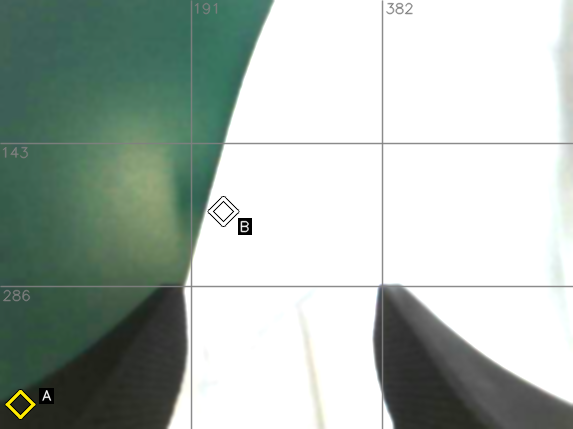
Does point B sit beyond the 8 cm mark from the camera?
Yes.
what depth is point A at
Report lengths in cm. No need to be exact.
7
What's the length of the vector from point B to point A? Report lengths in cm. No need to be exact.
8
